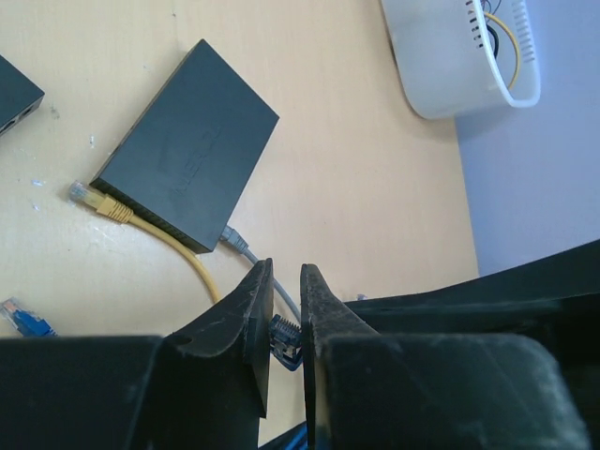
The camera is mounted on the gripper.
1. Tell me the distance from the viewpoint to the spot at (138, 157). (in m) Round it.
About 0.26 m from the camera.
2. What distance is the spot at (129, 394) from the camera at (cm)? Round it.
3 cm or so.
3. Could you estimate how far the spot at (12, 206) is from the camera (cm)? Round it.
Looks like 23 cm.
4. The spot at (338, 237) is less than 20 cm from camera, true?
nope
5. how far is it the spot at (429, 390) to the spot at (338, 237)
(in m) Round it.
roughly 0.41 m
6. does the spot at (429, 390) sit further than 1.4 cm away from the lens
yep
